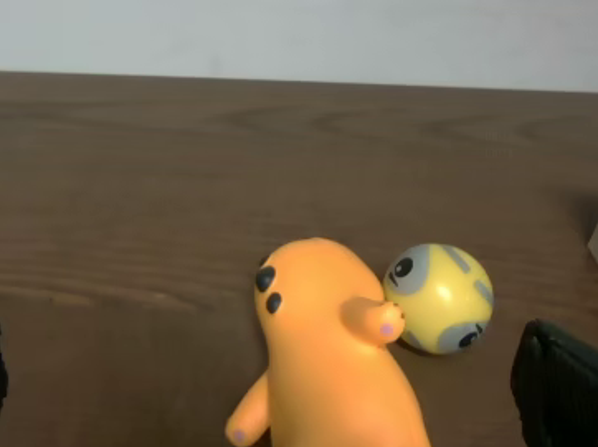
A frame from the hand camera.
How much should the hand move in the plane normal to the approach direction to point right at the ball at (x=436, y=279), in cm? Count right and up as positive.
[+9.4, -10.1]
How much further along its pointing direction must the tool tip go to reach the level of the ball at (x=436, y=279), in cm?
14.8
